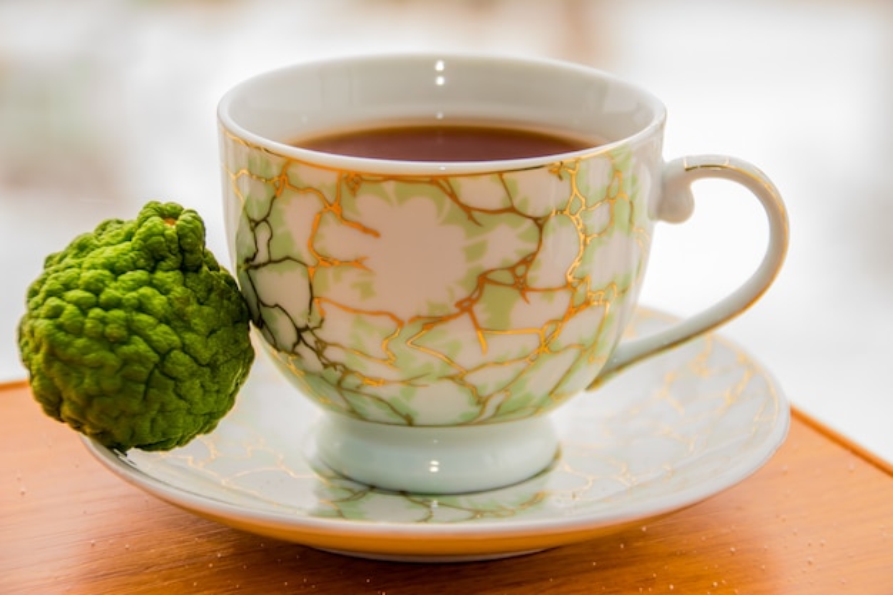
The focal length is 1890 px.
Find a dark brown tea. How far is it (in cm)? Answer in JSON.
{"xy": [444, 144], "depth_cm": 43.0}
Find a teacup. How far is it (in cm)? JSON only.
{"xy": [454, 251], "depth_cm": 36.3}
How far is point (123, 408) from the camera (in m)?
0.365
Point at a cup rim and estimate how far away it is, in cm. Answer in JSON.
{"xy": [431, 167], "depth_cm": 35.7}
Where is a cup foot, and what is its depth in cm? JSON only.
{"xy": [437, 454], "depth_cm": 39.9}
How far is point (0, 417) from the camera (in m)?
0.433
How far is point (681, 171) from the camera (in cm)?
39.3
